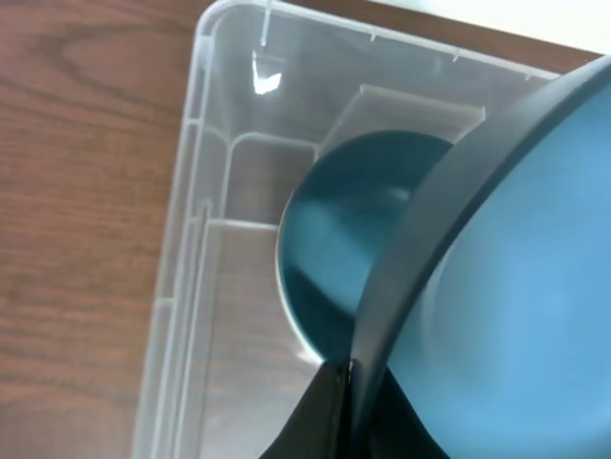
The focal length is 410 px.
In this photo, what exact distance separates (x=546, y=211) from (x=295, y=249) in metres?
0.144

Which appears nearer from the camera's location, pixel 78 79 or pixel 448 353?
pixel 448 353

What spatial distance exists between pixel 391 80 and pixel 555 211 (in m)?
0.154

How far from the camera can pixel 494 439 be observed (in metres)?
0.140

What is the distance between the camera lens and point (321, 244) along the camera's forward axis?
245mm

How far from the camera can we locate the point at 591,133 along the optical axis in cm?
10.9

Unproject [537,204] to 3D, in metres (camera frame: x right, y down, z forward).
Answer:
(0.071, -0.008, 0.120)

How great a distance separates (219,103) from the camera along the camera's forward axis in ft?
0.766

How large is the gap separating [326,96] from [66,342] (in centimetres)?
23.4

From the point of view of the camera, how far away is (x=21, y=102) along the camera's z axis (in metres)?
0.308

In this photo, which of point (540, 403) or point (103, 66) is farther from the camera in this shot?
point (103, 66)

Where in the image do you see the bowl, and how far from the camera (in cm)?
[572,255], 12.6 cm

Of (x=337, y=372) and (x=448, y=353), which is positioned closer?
(x=337, y=372)

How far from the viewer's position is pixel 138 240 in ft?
0.998

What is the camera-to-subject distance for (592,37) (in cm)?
41.0

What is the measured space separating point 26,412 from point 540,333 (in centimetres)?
29.8

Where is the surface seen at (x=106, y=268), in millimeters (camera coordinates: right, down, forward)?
(-136, 27, 297)

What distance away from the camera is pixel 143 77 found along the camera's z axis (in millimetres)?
329
